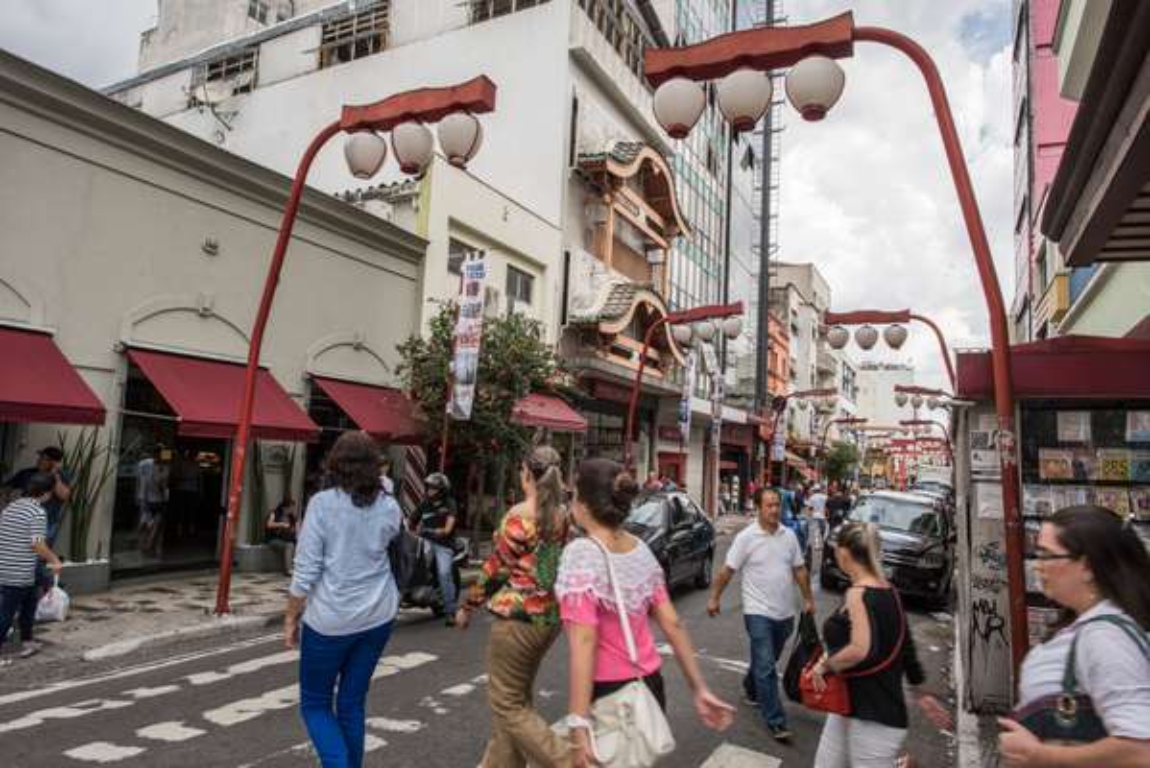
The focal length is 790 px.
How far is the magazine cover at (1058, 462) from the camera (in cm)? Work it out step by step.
Edges: (1038, 464), (1073, 464)
Physical size ≈ 27.2 cm
Size in the image = 1073 - 1038 = 35 px
Distance from the camera = focal length * physical size / size in the image = 790 * 27.2 / 35 = 613.9 cm
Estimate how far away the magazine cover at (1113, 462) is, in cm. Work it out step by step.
Edges: (1097, 464), (1130, 464)
Physical size ≈ 25.8 cm
Size in the image = 1130 - 1097 = 33 px
Distance from the camera = focal length * physical size / size in the image = 790 * 25.8 / 33 = 617.6 cm
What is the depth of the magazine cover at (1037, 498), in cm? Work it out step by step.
Edges: (1039, 484), (1039, 517)
Physical size ≈ 26.2 cm
Size in the image = 517 - 484 = 33 px
Distance from the camera = focal length * physical size / size in the image = 790 * 26.2 / 33 = 627.2 cm
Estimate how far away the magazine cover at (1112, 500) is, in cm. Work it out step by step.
Edges: (1094, 502), (1131, 502)
Physical size ≈ 28.0 cm
Size in the image = 1131 - 1094 = 37 px
Distance from the camera = focal length * physical size / size in the image = 790 * 28.0 / 37 = 597.8 cm
